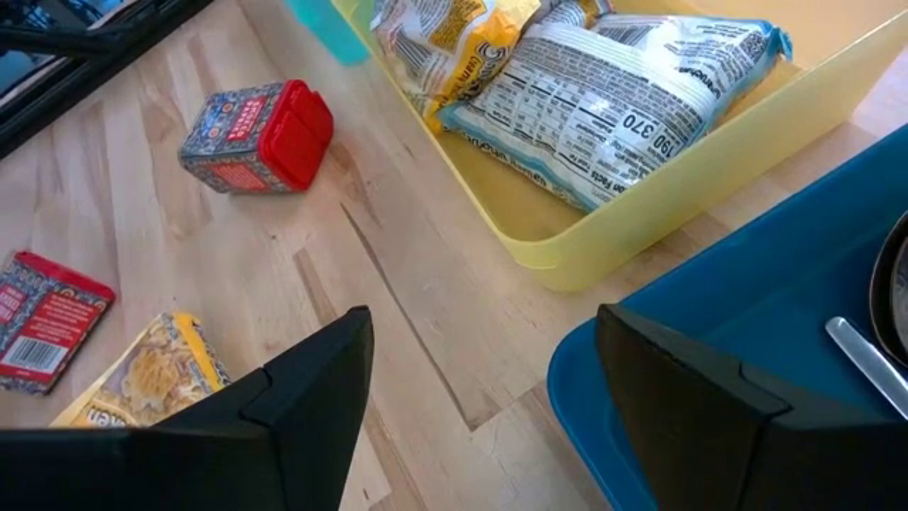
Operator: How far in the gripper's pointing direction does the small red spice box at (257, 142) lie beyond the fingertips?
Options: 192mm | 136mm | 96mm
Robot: 192mm
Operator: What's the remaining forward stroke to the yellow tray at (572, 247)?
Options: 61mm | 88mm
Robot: 61mm
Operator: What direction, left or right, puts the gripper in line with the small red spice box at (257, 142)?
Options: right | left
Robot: left
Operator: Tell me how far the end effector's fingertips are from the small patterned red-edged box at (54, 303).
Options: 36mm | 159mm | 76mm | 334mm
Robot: 334mm
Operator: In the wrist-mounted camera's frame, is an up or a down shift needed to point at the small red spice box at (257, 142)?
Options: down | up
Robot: up
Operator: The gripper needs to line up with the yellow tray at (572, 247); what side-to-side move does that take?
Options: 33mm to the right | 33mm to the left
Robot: 33mm to the right
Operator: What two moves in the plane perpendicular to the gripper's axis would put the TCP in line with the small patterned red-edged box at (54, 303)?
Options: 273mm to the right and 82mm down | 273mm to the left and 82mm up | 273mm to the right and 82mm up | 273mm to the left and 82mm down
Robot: 273mm to the left and 82mm down
